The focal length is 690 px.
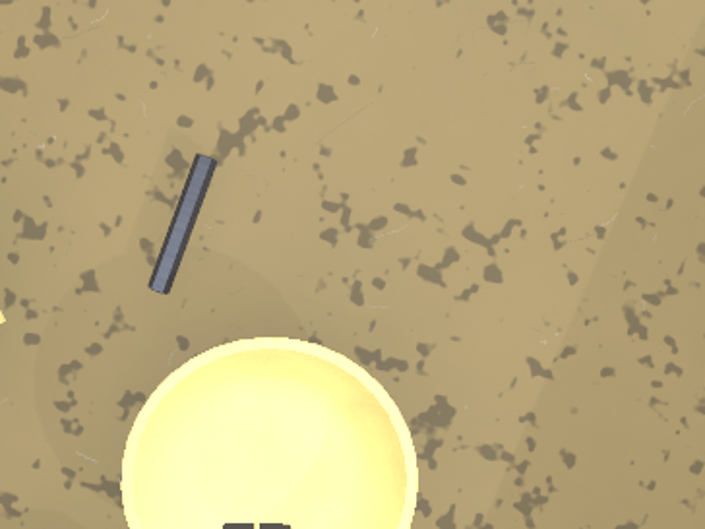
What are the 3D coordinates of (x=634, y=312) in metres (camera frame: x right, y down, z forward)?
(0.080, 0.014, 0.210)

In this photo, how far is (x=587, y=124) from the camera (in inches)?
8.00

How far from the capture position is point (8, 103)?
0.180m

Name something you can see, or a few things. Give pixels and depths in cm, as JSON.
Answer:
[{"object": "bowl", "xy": [272, 466], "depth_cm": 19.5}]

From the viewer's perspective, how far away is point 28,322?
0.186 metres

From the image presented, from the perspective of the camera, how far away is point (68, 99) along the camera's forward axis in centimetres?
18.2

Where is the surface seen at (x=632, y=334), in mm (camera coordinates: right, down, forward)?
(80, 20, 211)

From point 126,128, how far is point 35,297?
5.4cm

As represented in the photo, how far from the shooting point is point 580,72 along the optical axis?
20.2cm

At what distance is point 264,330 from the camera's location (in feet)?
0.642

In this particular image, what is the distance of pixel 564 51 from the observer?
20.1 cm

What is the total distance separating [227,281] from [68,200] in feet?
0.165

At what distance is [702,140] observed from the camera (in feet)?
0.683
